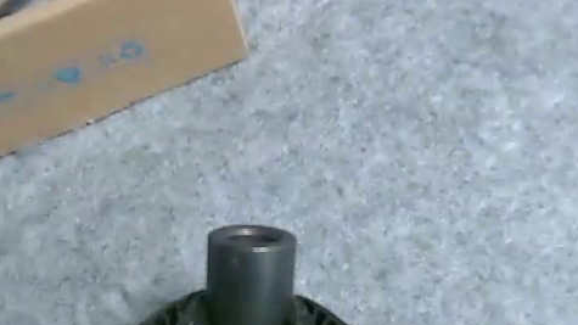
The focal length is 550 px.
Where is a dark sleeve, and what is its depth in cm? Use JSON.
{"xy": [246, 278], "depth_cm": 10.7}
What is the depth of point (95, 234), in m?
0.184
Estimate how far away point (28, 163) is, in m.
0.204
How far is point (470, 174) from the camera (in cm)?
17.0
